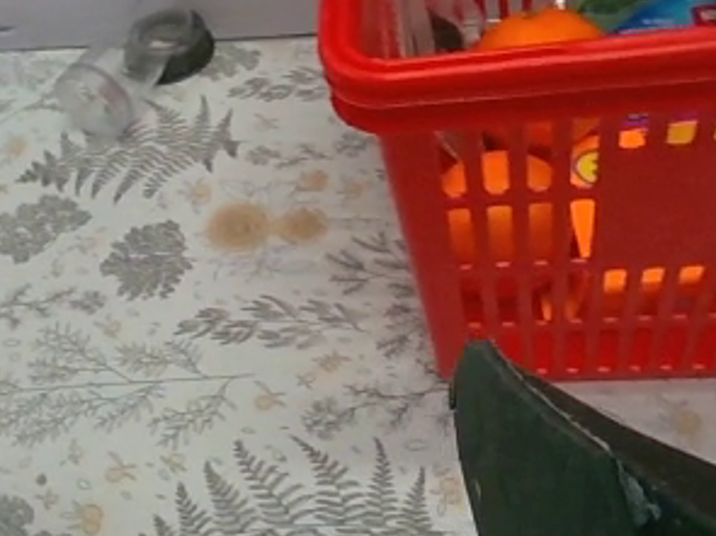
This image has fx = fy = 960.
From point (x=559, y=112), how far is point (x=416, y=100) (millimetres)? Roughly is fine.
~46 millimeters

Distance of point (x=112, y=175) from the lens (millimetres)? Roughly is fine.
~633 millimeters

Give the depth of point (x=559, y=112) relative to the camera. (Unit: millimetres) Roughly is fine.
~317 millimeters

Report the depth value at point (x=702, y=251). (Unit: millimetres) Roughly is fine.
~405 millimeters

